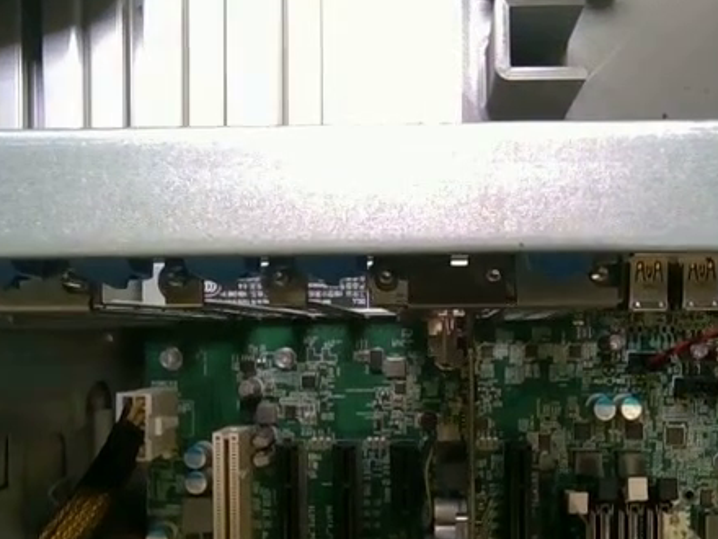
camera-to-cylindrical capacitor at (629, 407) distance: 0.224 metres
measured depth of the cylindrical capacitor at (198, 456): 0.228 metres
